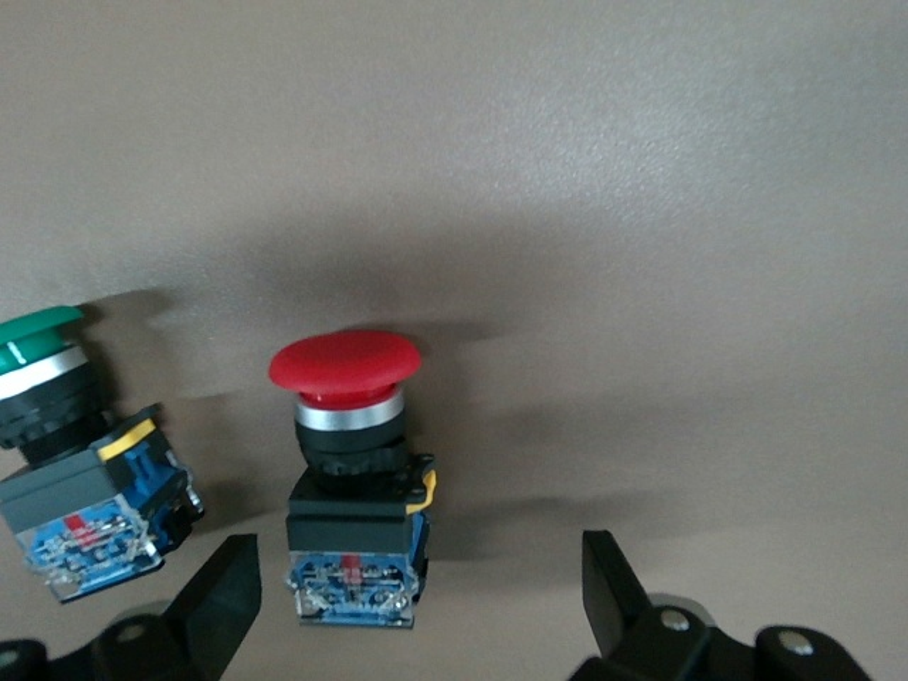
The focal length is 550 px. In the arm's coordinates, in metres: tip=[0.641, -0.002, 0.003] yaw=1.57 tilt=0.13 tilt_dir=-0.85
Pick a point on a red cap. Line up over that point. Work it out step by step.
Red cap: pixel (345, 369)
Spot straight below the gripper: (421, 542)
Error right in the picture ≈ -0.015 m
Error up in the picture ≈ 0.057 m
Picture right, in the arm's axes = (cos(yaw), sin(yaw)) = (cos(1.57), sin(1.57)) = (0.001, 1.000)
Picture up, in the arm's axes = (-sin(yaw), cos(yaw)) = (-1.000, 0.001)
Move = error right · picture right + error up · picture up = -0.015 · (0.001, 1.000) + 0.057 · (-1.000, 0.001) = (-0.057, -0.015) m
Goal = tip + move = (0.641, -0.002) + (-0.057, -0.015) = (0.584, -0.017) m
Distance to move = √((-0.057)² + (-0.015)²) = 0.059 m
Lined up before the move (within 0.02 m)? 0.059 ≥ 0.02, so no
